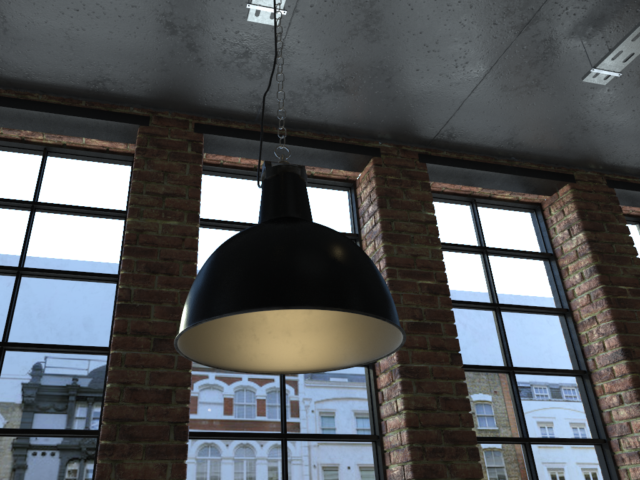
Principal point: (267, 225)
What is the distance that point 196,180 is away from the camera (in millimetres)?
2589

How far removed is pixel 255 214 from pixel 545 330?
1.71 m

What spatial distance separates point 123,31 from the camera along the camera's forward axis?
2303 millimetres

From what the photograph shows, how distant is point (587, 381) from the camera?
2.89 metres

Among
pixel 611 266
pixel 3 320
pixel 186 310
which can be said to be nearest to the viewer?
pixel 186 310

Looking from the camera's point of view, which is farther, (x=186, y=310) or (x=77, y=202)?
(x=77, y=202)

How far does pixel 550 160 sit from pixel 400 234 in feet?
3.82

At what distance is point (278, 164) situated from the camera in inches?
59.3

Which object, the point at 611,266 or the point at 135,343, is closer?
the point at 135,343

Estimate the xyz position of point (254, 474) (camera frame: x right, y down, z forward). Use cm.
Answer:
(-5, 105, 232)

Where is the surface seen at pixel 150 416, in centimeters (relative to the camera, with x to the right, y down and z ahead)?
(-44, 71, 206)

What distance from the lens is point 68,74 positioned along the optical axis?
2.52 metres

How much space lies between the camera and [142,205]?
2.46m

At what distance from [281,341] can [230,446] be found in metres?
1.05

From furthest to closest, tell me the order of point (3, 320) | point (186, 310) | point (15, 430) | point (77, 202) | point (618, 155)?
1. point (618, 155)
2. point (77, 202)
3. point (3, 320)
4. point (15, 430)
5. point (186, 310)

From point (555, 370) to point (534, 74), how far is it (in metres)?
1.51

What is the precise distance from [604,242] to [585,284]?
266 mm

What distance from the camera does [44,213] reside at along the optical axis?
8.68 feet

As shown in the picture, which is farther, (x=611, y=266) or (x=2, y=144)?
(x=611, y=266)

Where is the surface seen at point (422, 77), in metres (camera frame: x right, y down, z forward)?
(0.72, -0.69, 2.57)

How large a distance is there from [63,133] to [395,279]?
176 cm

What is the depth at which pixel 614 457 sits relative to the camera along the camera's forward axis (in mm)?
2700

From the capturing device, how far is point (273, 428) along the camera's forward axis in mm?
2427
